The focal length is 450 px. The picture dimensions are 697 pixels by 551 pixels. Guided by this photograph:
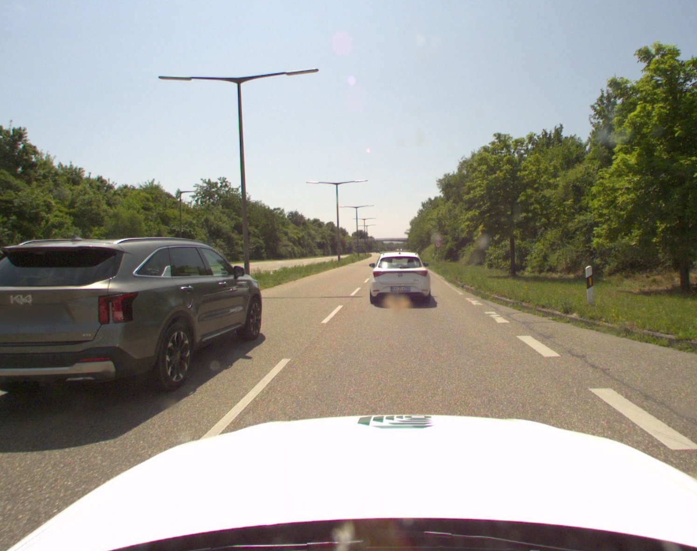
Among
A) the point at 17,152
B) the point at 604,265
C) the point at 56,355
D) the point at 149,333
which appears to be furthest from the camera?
the point at 17,152

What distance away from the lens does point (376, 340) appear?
303 inches

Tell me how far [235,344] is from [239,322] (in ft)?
1.13

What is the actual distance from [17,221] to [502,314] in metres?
37.3

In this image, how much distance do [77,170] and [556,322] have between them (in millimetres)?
53832

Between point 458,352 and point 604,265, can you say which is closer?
point 458,352

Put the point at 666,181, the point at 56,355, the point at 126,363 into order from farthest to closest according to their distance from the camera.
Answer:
the point at 666,181 → the point at 126,363 → the point at 56,355

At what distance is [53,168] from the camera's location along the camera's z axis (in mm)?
42083

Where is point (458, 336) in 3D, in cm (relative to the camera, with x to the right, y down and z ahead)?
(195, 105, 782)

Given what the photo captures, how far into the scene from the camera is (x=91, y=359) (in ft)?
13.1

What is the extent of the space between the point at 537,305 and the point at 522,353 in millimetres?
4462

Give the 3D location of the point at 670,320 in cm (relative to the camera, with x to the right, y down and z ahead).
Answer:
(508, 70, 673)

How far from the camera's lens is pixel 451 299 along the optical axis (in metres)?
13.5

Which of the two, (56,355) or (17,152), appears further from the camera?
(17,152)

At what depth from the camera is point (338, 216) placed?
4951 cm

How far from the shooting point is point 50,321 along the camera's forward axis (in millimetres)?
3859

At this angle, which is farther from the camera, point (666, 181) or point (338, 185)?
point (338, 185)

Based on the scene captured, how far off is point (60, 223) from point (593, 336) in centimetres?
4184

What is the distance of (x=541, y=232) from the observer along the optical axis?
27017 millimetres

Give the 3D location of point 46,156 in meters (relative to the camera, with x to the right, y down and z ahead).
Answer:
(-29.06, -11.61, 46.11)

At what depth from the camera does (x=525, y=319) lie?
9.28m

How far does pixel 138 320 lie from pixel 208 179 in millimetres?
80386

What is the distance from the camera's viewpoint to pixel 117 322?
164 inches
